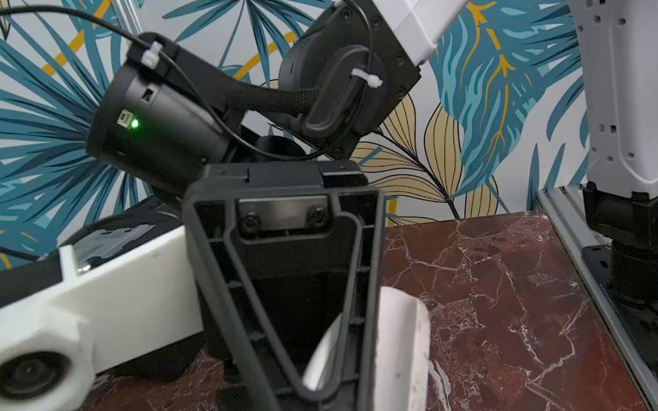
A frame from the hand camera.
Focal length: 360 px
1. Compute the depth of the surface at (354, 180) in camera coordinates. (Unit: centimeters)
Roughly 14.0 centimetres.
2. I need the actual distance from the surface at (610, 272) to the surface at (432, 213), not the on-screen one. (Unit: centimeters)
Roughly 35.4 centimetres.
3. Pick the nearer of the surface at (42, 85) and the surface at (56, 304).
The surface at (56, 304).
4. Please give distance of the mouse seen at (392, 402) from the surface at (354, 180). (Unit: centimeters)
Roughly 8.0 centimetres.
5. between the surface at (432, 213) and the mouse seen at (392, 402) which is further from camera
The surface at (432, 213).
6. What is the distance between the camera and the surface at (572, 147) (centimeters)?
Roughly 65.5 centimetres.
7. How far does the camera sit from the surface at (610, 272) (centimeters)?
Roughly 45.2 centimetres.
